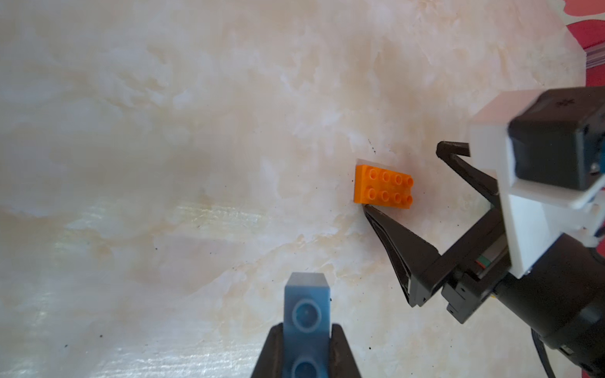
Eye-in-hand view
how far is the surface at (249,120) from the blue brick located at (305,307) in real life
(Unit: m) Tell me briefly.
=> My estimate is 0.137 meters.
closer one? the blue brick located at (305,307) / the surface at (167,356)
Tell me briefly.
=> The blue brick located at (305,307), it seems.
Looking at this photo, is the surface at (471,232) or the surface at (458,73) farther from where the picture was taken? Tell me briefly.
=> That's the surface at (458,73).
